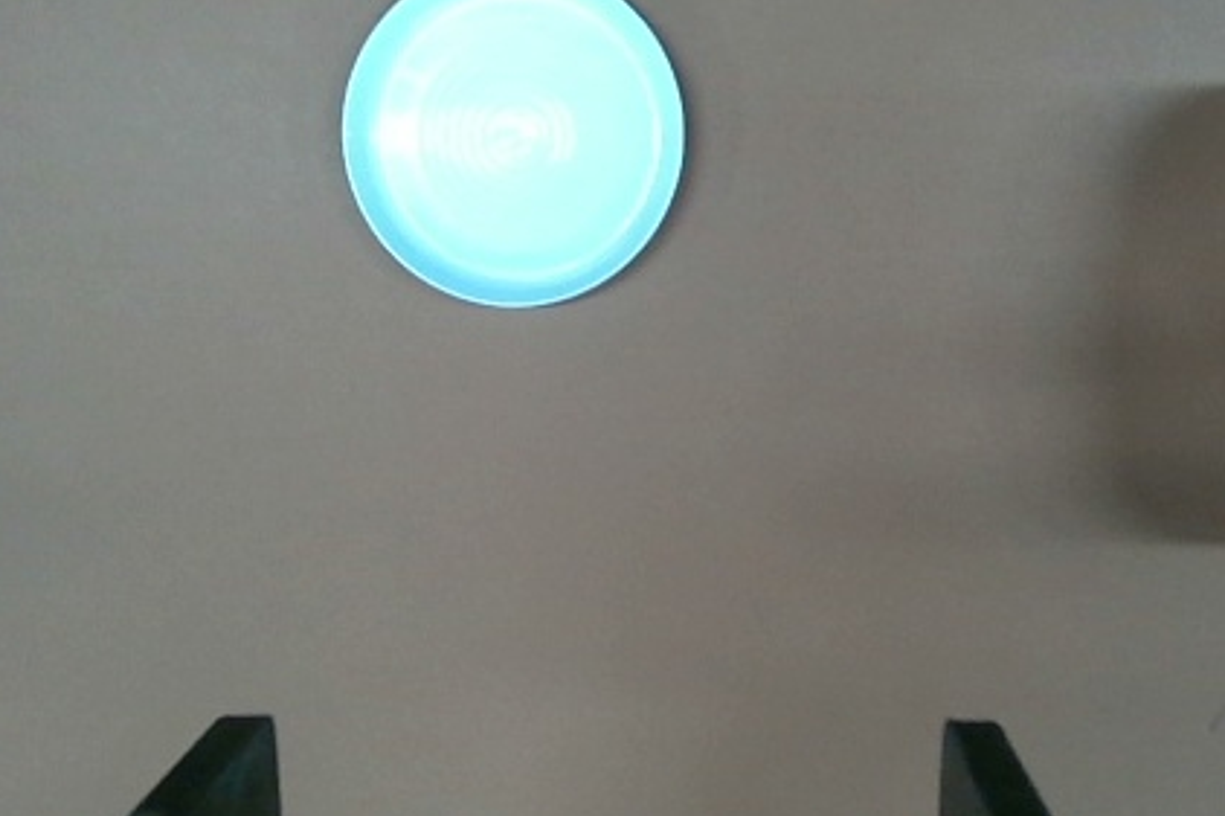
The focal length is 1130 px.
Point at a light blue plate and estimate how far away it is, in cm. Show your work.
Position in the image: (512, 111)
Edges: (343, 133), (683, 133)
Apparent span = 683 - 343 = 340 px
Real span ~ 18.5 cm
Distance from the camera = focal length * real span / apparent span = 1130 * 18.5 / 340 = 61.5 cm
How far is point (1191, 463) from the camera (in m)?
0.638
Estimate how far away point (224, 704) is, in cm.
67.6
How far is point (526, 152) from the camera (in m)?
0.619
